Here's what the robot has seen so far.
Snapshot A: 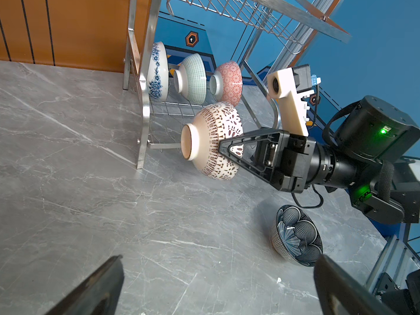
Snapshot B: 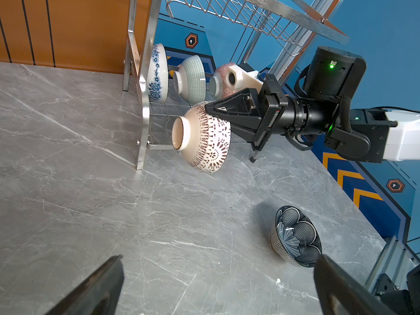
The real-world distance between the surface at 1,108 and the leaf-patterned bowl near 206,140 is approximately 37 cm.
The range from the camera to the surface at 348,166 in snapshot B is 73 cm.
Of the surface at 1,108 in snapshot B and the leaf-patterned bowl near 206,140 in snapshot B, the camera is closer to the leaf-patterned bowl near 206,140 in snapshot B.
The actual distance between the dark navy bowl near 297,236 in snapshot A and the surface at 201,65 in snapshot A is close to 42 cm.
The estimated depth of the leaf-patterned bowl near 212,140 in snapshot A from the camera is 26 cm.
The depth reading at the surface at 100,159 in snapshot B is 38 cm.
